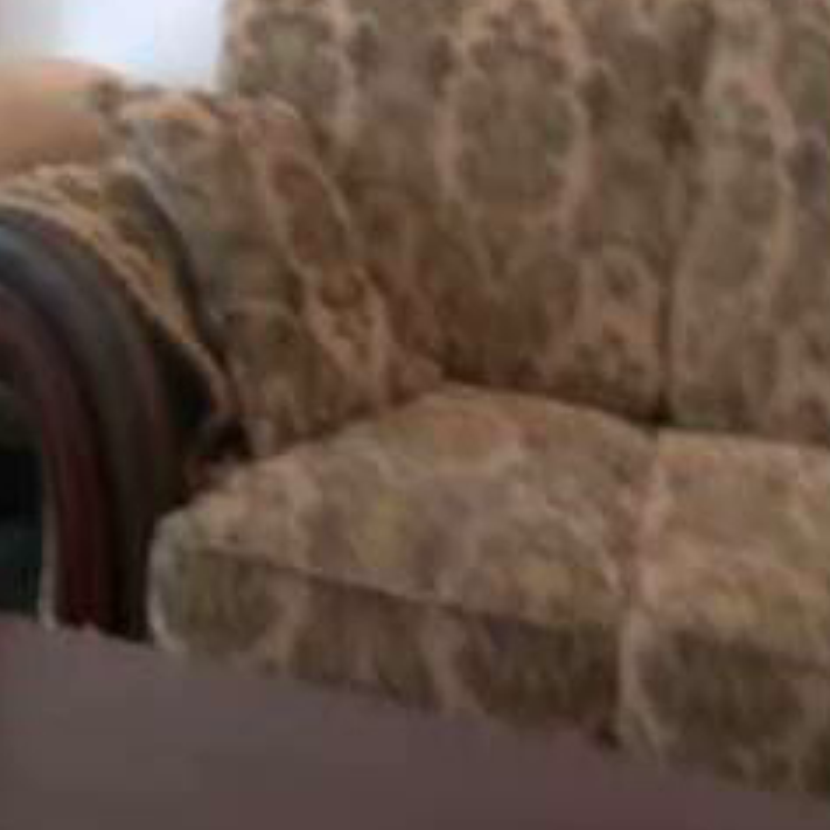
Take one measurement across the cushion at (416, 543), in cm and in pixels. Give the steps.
Actual size ~ 50.8 cm
Endpoints: (185, 509), (624, 575)
Apparent size = sqrt((624 - 185)**2 + (575 - 509)**2) = 444 px
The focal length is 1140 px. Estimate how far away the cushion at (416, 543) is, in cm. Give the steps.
Distance = focal length * actual size / apparent size = 1140 * 50.8 / 444 = 130.4 cm
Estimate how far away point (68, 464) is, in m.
1.344
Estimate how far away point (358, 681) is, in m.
1.252
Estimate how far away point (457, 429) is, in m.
1.551
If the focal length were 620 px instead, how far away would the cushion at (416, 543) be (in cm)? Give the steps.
Distance = focal length * actual size / apparent size = 620 * 50.8 / 444 = 70.9 cm
